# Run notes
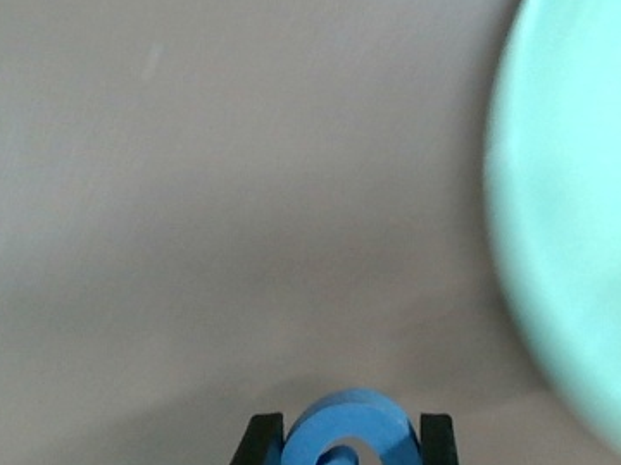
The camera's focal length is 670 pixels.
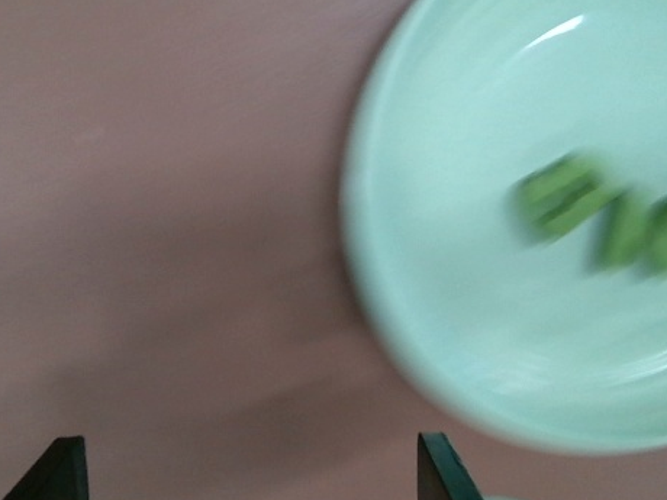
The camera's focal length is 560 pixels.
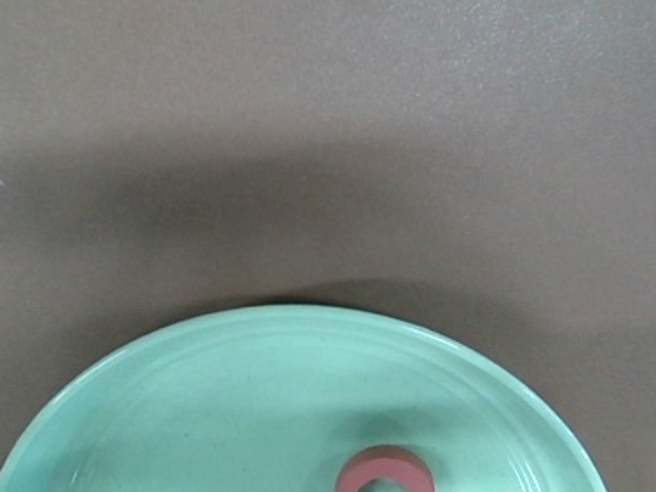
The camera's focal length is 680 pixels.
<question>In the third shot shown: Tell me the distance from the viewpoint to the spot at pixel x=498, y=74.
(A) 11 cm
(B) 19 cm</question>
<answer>B</answer>
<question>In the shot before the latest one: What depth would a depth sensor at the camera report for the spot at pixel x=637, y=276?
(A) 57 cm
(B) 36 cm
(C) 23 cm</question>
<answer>C</answer>
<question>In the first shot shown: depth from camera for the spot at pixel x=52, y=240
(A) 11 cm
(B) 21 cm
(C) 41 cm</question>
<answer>B</answer>
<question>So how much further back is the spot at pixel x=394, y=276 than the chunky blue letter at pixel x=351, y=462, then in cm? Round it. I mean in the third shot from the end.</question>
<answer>5 cm</answer>
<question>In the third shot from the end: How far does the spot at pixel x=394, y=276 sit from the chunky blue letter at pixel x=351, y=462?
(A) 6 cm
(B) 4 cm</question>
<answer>A</answer>
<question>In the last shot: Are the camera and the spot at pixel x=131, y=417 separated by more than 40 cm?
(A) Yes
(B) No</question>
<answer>B</answer>
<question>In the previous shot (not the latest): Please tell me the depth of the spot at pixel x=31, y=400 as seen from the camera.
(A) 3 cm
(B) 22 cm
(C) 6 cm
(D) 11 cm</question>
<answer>B</answer>
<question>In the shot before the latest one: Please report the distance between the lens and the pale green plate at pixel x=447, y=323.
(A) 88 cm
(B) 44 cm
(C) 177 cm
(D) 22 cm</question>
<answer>D</answer>
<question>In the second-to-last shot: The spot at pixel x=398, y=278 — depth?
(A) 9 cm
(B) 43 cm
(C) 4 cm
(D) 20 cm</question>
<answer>D</answer>
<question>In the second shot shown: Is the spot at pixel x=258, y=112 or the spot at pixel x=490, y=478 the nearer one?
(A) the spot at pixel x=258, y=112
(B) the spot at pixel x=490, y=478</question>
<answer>A</answer>
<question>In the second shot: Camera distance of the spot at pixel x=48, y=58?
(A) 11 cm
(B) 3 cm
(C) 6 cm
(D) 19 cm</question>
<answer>D</answer>
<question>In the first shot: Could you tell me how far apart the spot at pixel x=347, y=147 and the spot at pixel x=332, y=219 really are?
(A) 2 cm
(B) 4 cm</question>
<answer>A</answer>
